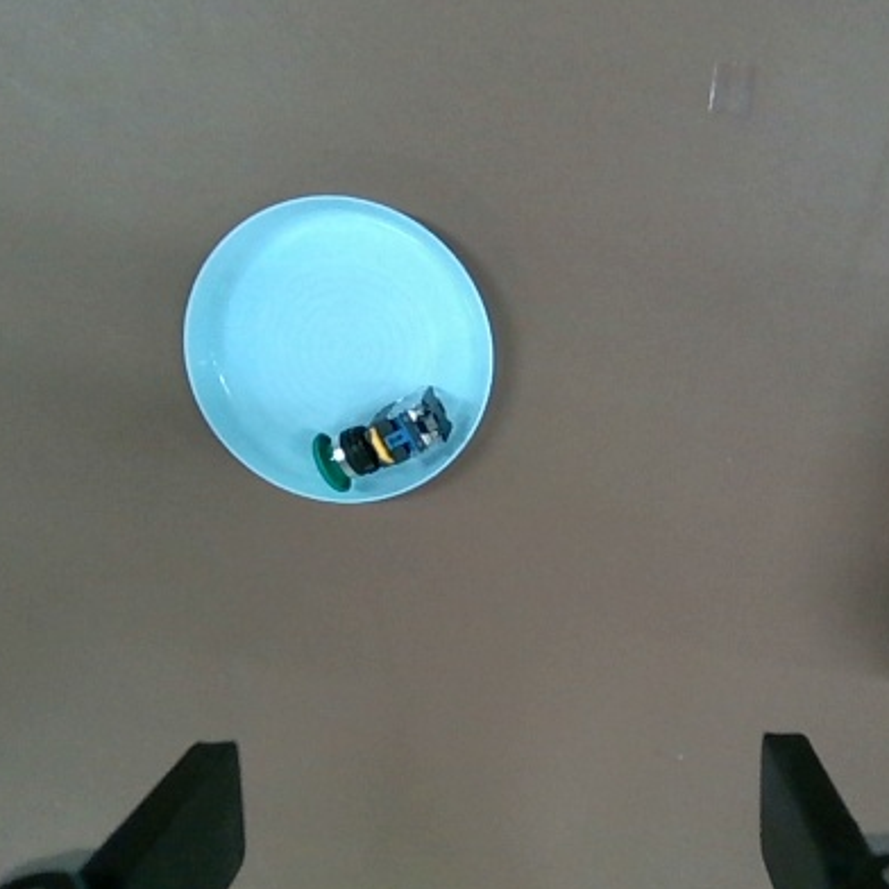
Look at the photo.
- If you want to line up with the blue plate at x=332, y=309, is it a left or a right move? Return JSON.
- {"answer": "left"}
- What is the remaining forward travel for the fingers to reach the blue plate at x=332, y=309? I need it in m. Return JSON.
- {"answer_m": 0.375}
